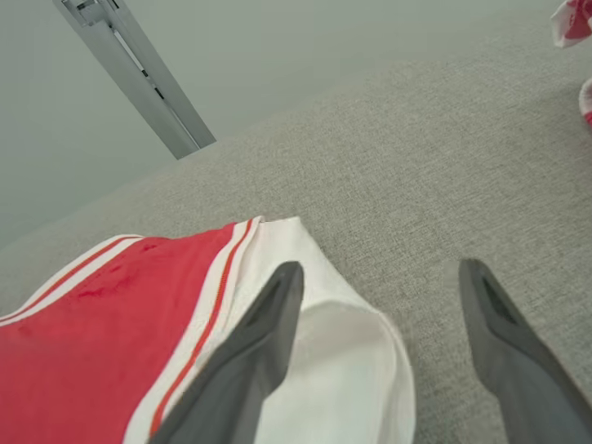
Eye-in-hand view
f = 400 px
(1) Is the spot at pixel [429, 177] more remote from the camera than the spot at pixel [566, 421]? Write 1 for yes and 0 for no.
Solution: 1
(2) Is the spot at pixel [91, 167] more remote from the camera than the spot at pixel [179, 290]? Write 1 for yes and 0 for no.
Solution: 1
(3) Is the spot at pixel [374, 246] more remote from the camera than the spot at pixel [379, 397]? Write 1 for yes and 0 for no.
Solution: 1
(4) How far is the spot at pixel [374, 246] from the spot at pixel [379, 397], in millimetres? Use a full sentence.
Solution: The distance of the spot at pixel [374, 246] from the spot at pixel [379, 397] is about 74mm.
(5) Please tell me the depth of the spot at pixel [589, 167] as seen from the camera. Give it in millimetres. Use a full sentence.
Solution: The estimated depth of the spot at pixel [589, 167] from the camera is 154mm.
